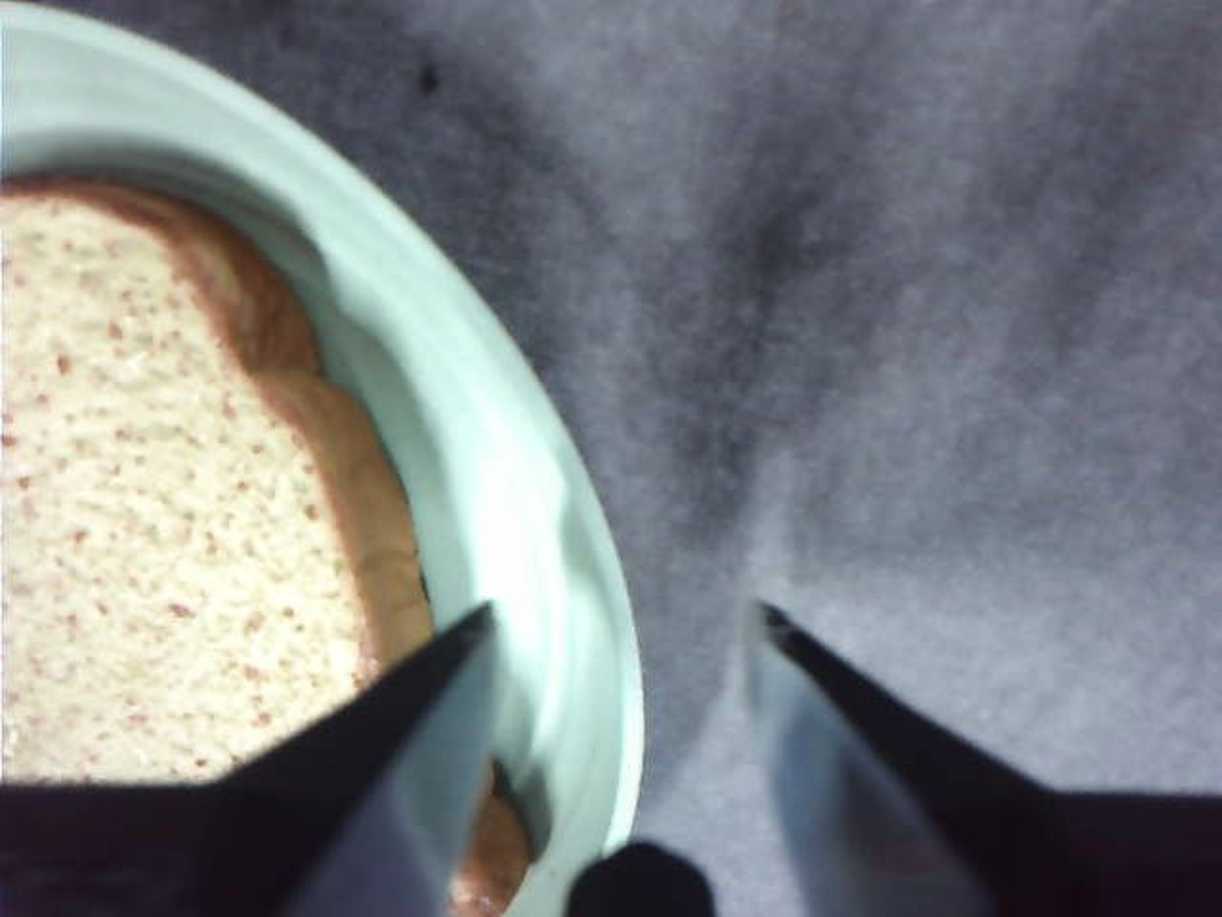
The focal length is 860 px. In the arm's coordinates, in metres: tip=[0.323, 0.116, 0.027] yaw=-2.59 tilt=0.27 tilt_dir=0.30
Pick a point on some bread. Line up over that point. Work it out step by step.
Bread: at (151, 516)
Spot straight below the gripper: (625, 622)
Gap right in the image ≈ -0.082 m
Gap up in the image ≈ 0.009 m
Image right, in the arm's axes = (cos(yaw), sin(yaw)) = (cos(-2.59), sin(-2.59)) = (-0.852, -0.524)
Image up, in the arm's axes = (-sin(yaw), cos(yaw)) = (0.524, -0.852)
Move = gap right · image right + gap up · image up = -0.082 · (-0.852, -0.524) + 0.009 · (0.524, -0.852) = (0.075, 0.035) m
Target = tip + move = (0.323, 0.116) + (0.075, 0.035) = (0.398, 0.151) m
Length of the move = √(0.075² + 0.035²) = 0.083 m
Lined up before the move (within 0.02 m)? 0.083 ≥ 0.02, so no
